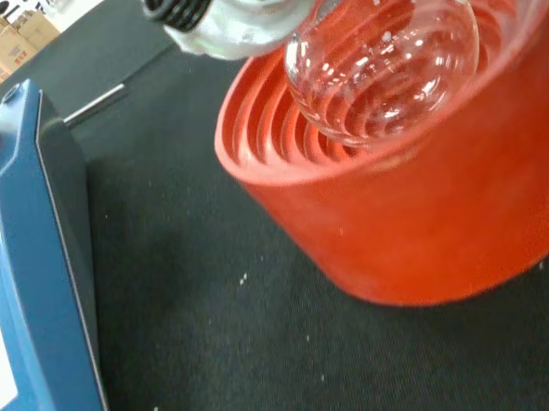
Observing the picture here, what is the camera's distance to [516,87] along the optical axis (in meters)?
0.107

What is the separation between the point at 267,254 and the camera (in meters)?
0.192

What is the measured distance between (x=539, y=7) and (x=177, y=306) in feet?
0.481

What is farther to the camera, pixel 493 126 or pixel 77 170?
pixel 77 170

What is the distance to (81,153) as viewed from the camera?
361 mm

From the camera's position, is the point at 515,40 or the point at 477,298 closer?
the point at 515,40

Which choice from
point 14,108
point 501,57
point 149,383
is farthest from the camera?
point 14,108

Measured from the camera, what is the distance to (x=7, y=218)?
0.196 m

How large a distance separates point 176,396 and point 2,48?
4.761 meters

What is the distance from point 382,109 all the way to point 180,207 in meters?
0.130

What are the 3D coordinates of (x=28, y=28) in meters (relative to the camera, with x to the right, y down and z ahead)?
(-1.711, -1.237, 4.030)

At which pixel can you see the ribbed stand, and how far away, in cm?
(423,217), 11.9 cm

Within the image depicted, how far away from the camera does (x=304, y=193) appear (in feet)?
0.399

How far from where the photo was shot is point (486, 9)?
144 mm

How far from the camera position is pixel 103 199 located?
302 mm

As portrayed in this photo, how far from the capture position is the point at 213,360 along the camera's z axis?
17.4 centimetres

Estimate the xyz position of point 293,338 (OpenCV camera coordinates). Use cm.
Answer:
(0.5, 3.8, 16.1)

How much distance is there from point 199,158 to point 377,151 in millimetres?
167
